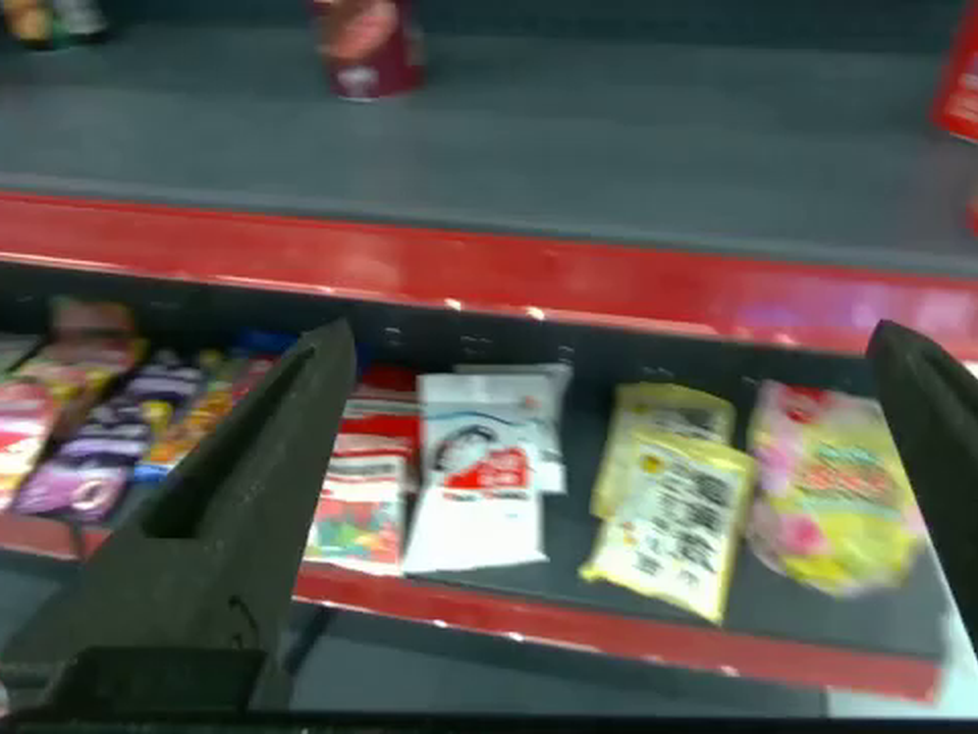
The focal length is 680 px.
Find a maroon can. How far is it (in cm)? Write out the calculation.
Pixel: (369, 47)
Endpoints: (320, 49), (420, 49)
Apparent span = 420 − 320 = 100 px
Physical span ≈ 6.7 cm
Depth = focal length × physical span ÷ apparent span = 680 × 6.7 ÷ 100 = 45.6 cm
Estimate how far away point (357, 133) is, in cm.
43.8
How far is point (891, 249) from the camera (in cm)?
33.1
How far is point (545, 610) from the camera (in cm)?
65.2
